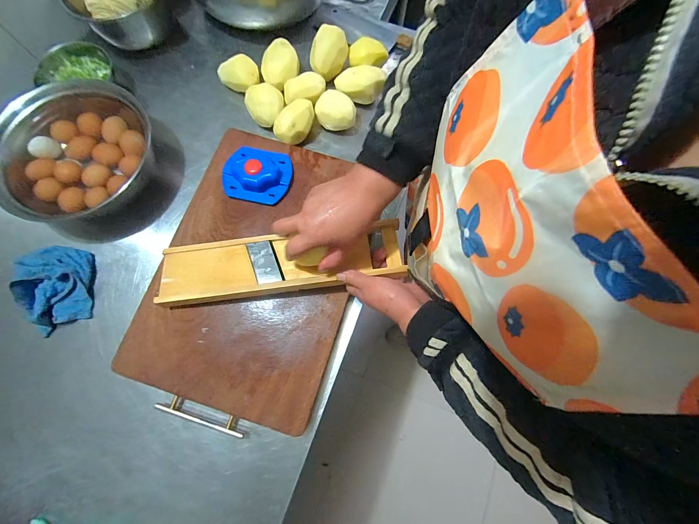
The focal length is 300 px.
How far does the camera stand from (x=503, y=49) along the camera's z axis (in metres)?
0.196

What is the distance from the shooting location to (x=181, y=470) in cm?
47.0

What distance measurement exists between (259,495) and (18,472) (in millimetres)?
376

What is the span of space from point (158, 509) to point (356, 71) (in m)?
0.827

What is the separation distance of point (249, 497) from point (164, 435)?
0.169m

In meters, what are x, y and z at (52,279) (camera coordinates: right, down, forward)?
(-0.502, 0.030, 0.502)

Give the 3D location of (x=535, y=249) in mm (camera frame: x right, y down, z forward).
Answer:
(108, -7, 172)

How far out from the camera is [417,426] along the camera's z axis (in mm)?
1480

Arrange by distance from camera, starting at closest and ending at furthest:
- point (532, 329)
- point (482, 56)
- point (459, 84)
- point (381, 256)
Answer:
point (532, 329) → point (482, 56) → point (459, 84) → point (381, 256)

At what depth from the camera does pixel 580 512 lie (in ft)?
0.719

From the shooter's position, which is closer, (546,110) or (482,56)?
(546,110)

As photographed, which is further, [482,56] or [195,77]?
[195,77]

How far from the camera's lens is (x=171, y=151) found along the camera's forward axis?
629mm

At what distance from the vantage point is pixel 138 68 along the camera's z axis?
2.130 feet

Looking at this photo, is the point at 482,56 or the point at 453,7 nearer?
the point at 482,56

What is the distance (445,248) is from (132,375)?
0.518m

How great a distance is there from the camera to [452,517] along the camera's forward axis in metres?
1.373

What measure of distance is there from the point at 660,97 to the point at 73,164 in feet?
2.458

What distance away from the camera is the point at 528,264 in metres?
0.179

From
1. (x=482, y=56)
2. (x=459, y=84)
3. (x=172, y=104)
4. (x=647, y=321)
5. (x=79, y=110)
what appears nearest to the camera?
(x=647, y=321)

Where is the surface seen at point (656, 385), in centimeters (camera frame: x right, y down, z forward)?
(14.9, 6.0, 14.4)

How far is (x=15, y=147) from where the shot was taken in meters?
0.523

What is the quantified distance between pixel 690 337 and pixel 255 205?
0.538 meters
